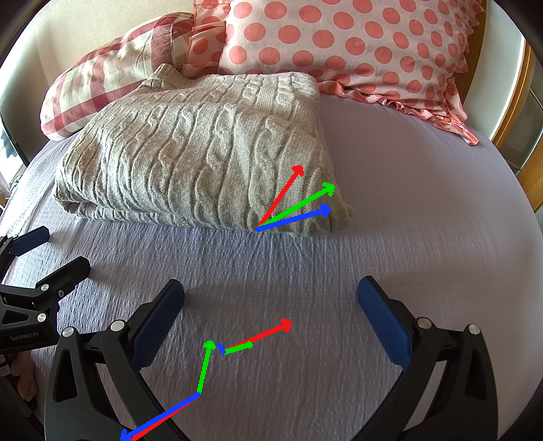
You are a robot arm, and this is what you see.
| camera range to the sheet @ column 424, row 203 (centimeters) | 15 |
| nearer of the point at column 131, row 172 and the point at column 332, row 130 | point at column 131, row 172 |
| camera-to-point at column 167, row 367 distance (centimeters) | 9 |
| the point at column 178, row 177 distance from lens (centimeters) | 9 |
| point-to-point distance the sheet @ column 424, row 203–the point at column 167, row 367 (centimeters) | 22 |
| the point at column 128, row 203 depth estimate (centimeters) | 10 |
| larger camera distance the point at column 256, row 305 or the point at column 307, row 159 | point at column 256, row 305 |
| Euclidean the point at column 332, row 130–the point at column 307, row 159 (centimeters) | 15 |
